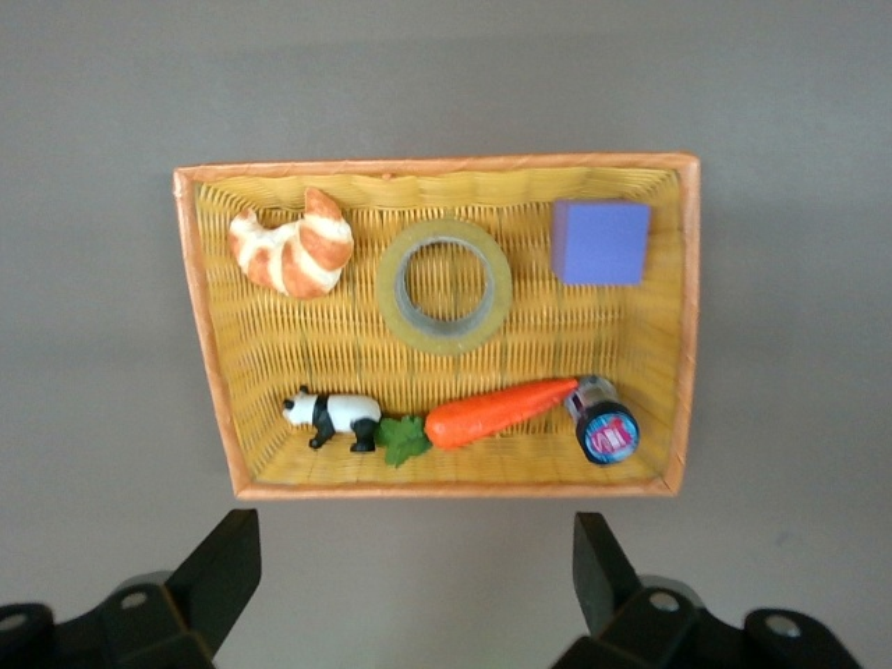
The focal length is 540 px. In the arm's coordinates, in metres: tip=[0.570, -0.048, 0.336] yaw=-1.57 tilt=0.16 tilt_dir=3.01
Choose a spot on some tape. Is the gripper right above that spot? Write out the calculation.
Tape: pixel (441, 337)
Spot straight below the gripper: (445, 324)
Gap right in the picture ≈ -0.004 m
Gap up in the picture ≈ -0.006 m
Picture right, in the arm's axes = (cos(yaw), sin(yaw)) = (cos(-1.57), sin(-1.57)) = (0.001, -1.000)
Picture up, in the arm's axes = (-sin(yaw), cos(yaw)) = (1.000, 0.001)
Move = gap right × picture right + gap up × picture up = -0.004 × (0.001, -1.000) + (-0.006) × (1.000, 0.001) = (-0.006, 0.004) m
New position = tip + move = (0.570, -0.048) + (-0.006, 0.004) = (0.564, -0.044) m
Length of the move = √((-0.006)² + 0.004²) = 0.007 m
Lined up (within 0.02 m)? 0.007 < 0.02, so yes
